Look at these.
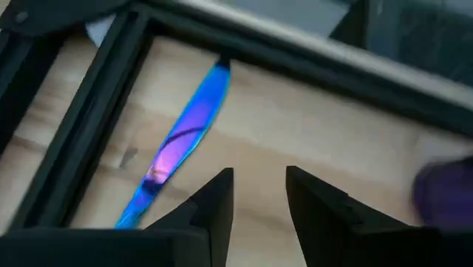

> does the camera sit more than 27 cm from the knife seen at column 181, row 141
nope
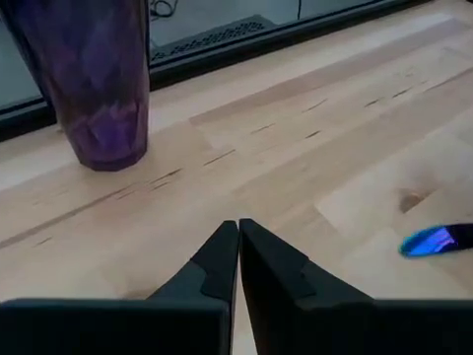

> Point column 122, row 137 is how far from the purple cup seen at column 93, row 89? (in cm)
They're about 5 cm apart.
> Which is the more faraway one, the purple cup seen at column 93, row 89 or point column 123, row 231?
Point column 123, row 231 is further away.
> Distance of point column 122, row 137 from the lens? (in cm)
The depth is 23 cm.
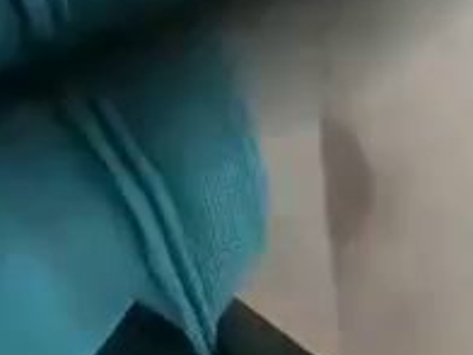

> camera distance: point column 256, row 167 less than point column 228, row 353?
nope
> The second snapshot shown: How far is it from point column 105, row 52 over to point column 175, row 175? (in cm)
The distance is about 11 cm.
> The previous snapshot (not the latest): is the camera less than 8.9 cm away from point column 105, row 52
nope
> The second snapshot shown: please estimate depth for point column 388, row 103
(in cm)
About 35 cm.
